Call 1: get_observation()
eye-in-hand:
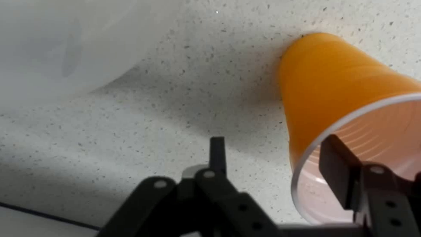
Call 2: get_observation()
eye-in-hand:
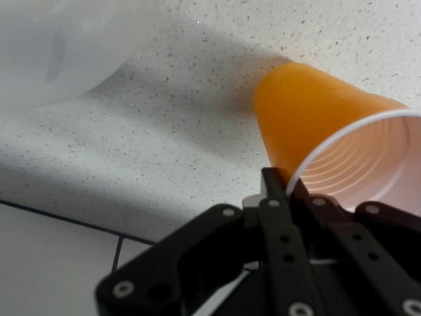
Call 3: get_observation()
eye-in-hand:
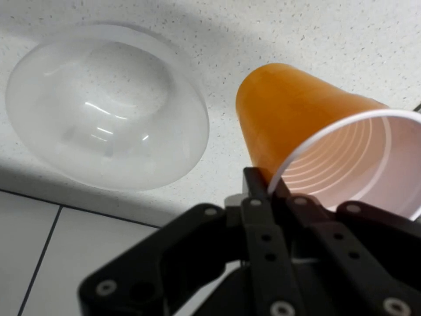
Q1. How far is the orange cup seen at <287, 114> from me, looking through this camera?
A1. ~16.6cm

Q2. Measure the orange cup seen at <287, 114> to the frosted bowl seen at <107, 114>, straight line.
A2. ~30.0cm

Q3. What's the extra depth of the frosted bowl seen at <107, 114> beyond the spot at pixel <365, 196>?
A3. ~20.1cm

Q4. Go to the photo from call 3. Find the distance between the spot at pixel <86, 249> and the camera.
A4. ~53.1cm

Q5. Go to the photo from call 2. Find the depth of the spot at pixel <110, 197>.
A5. ~36.2cm

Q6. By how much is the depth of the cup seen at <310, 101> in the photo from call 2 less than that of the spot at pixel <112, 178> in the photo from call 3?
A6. 22.9cm

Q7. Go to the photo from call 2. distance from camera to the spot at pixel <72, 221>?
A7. ~39.1cm

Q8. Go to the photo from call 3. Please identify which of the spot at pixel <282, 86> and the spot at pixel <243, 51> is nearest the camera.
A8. the spot at pixel <282, 86>

